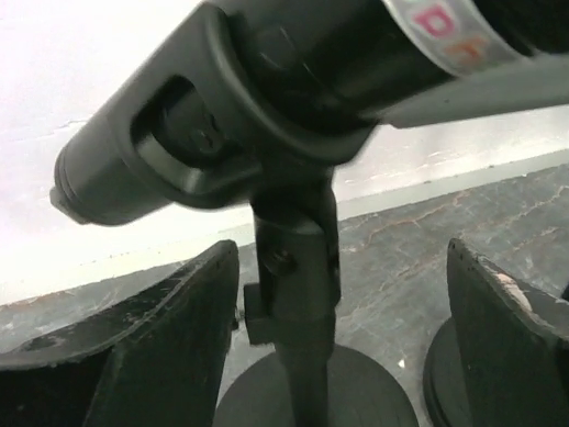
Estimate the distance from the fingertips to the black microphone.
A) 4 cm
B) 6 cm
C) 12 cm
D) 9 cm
D
